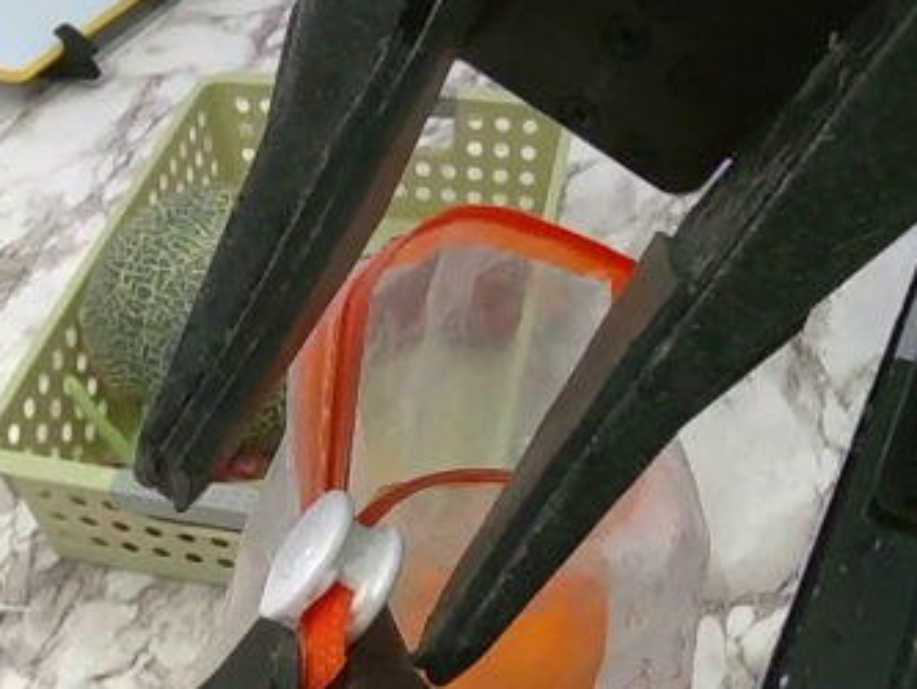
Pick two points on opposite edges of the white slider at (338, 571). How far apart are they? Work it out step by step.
Physical size ~ 1.3 cm
Opposite edges: (281, 543), (389, 597)
Apparent size = sqrt((389 - 281)**2 + (597 - 543)**2) = 121 px
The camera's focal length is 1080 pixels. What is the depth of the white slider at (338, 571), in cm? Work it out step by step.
Distance from the camera = focal length * physical size / apparent size = 1080 * 1.3 / 121 = 11.6 cm
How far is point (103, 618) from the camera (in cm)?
46.8
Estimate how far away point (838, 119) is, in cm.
9.3
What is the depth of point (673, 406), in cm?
10.4
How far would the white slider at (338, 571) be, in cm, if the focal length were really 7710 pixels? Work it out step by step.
Distance from the camera = focal length * physical size / apparent size = 7710 * 1.3 / 121 = 82.8 cm
